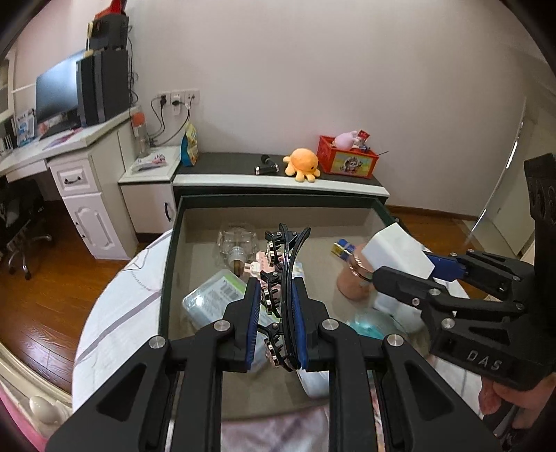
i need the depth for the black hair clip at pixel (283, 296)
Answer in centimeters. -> 11.6
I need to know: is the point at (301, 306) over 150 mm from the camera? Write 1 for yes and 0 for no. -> 0
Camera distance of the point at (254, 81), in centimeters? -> 96.1
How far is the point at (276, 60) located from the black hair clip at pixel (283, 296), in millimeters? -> 1219
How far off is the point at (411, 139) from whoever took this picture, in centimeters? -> 126.8
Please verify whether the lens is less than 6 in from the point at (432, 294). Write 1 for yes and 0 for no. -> 1
